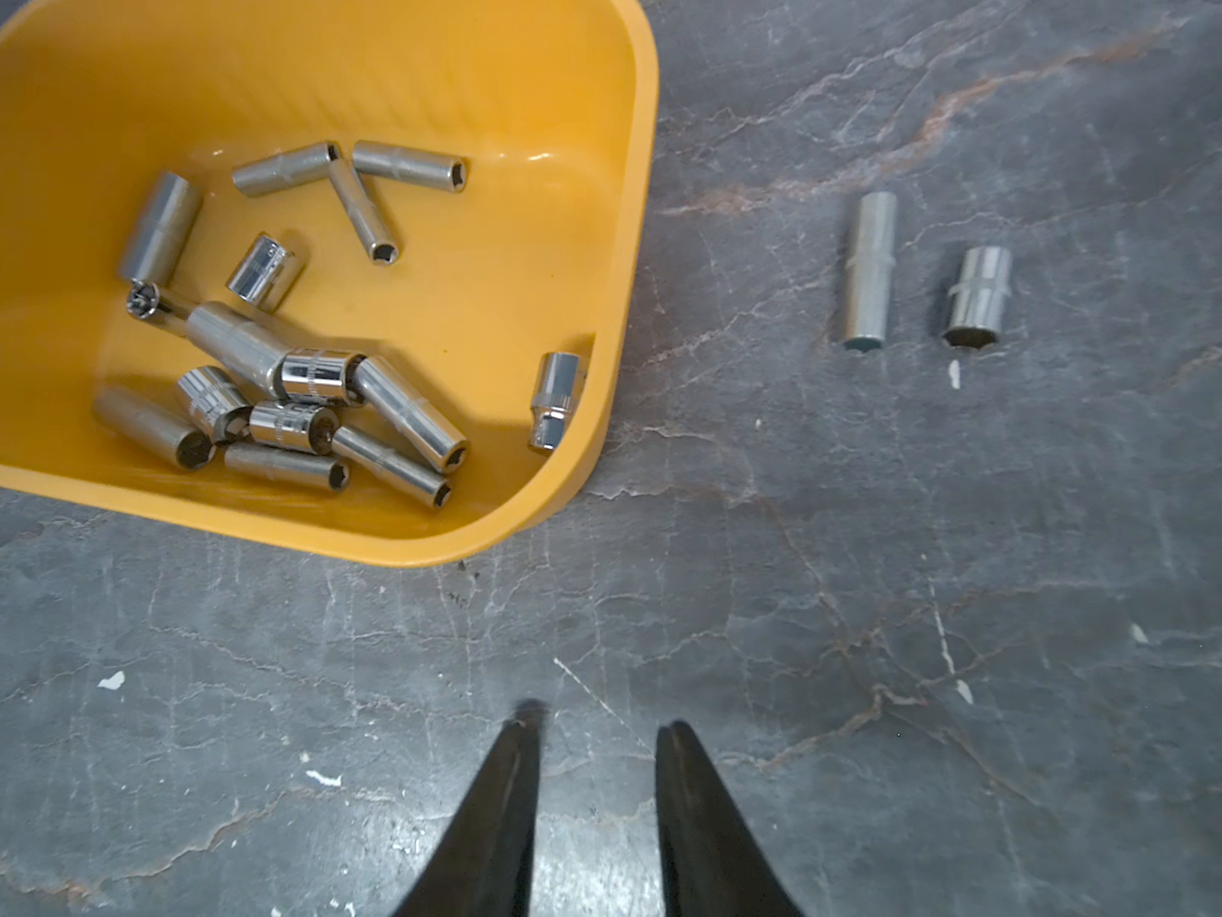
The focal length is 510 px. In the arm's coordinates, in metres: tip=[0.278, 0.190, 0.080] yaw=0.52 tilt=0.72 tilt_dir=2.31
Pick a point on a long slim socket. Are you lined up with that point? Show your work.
Long slim socket: at (414, 479)
Going straight down, the gripper lands at: (642, 683)
Gap right in the image ≈ -0.076 m
Gap up in the image ≈ 0.061 m
Image right, in the arm's axes = (cos(yaw), sin(yaw)) = (cos(0.52), sin(0.52)) = (0.868, 0.497)
Image up, in the arm's axes = (-sin(yaw), cos(yaw)) = (-0.497, 0.868)
Move = gap right * image right + gap up * image up = -0.076 * (0.868, 0.497) + 0.061 * (-0.497, 0.868) = (-0.096, 0.015) m
Goal = tip + move = (0.278, 0.190) + (-0.096, 0.015) = (0.182, 0.205) m
Length of the move = sqrt((-0.096)^2 + 0.015^2) = 0.097 m
Lined up (within 0.02 m)? 0.097 >= 0.02, so no
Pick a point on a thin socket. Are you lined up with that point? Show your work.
Thin socket: at (144, 422)
Going straight down, the gripper lands at: (642, 683)
Gap right in the image ≈ -0.189 m
Gap up in the image ≈ 0.085 m
Image right, in the arm's axes = (cos(yaw), sin(yaw)) = (cos(0.52), sin(0.52)) = (0.868, 0.497)
Image up, in the arm's axes = (-sin(yaw), cos(yaw)) = (-0.497, 0.868)
Move = gap right * image right + gap up * image up = -0.189 * (0.868, 0.497) + 0.085 * (-0.497, 0.868) = (-0.206, -0.020) m
Goal = tip + move = (0.278, 0.190) + (-0.206, -0.020) = (0.072, 0.170) m
Length of the move = sqrt((-0.206)^2 + (-0.020)^2) = 0.207 m
Lined up (within 0.02 m)? 0.207 >= 0.02, so no
